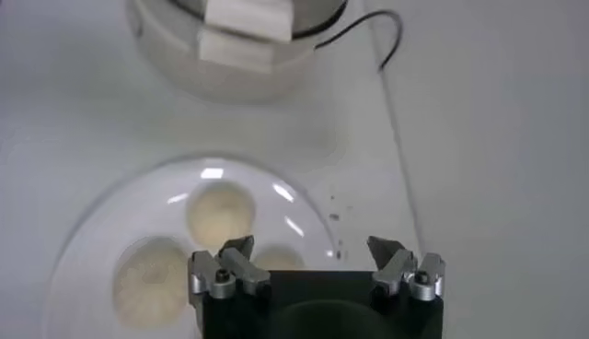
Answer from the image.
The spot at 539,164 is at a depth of 334 mm.
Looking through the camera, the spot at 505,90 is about 378 mm away.
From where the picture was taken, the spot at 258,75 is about 447 mm away.
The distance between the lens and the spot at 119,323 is 316 mm.
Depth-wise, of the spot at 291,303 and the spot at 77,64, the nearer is the spot at 291,303.
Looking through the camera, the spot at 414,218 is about 463 mm away.
